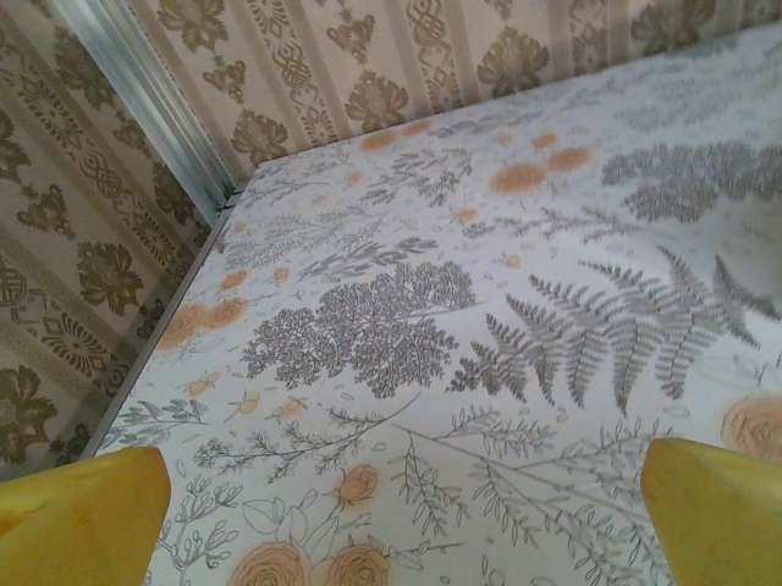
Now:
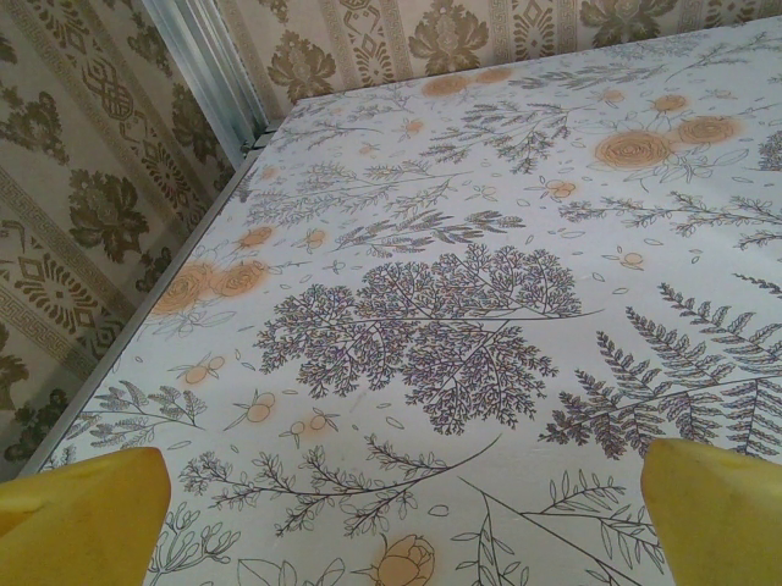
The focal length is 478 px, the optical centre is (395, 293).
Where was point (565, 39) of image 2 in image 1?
[469, 94]
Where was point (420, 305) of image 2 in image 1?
[363, 313]
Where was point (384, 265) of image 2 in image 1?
[335, 288]
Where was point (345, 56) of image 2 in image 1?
[294, 124]
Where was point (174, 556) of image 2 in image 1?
[196, 509]
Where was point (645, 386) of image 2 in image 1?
[516, 345]
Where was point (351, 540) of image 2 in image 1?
[320, 476]
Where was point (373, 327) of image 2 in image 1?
[329, 334]
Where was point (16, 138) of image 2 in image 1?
[34, 223]
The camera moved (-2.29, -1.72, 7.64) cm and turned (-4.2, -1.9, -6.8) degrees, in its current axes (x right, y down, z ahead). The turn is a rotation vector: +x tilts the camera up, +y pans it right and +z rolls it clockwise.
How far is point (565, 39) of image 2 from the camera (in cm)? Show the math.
Same point in image 1: (469, 94)
Lens distortion: small
With the camera's turn undone = (469, 94) rotated by (4.2, 1.9, 6.8) degrees = (514, 62)
Parallax in x = 514 − 565 = -51 px
Pixels from centre = 514 − 395 = 119 px
Depth = (focal length × move right − pixels from centre × move ahead) / parallax = (478 × (-2.29) − 119 × 7.64) / (-51) = (-1094.62 − 909.16) / (-51) = -2003.78 / (-51) = 39.3 cm
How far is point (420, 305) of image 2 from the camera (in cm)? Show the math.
Same point in image 1: (363, 313)
Lens distortion: small
With the camera's turn undone = (363, 313) rotated by (4.2, 1.9, 6.8) degrees = (379, 275)
Parallax in x = 379 − 420 = -41 px
Pixels from centre = 379 − 395 = -16 px
Depth = (focal length × move right − pixels from centre × move ahead) / parallax = (478 × (-2.29) − (-16) × 7.64) / (-41) = (-1094.62 − (-122.24)) / (-41) = -972.38 / (-41) = 23.7 cm
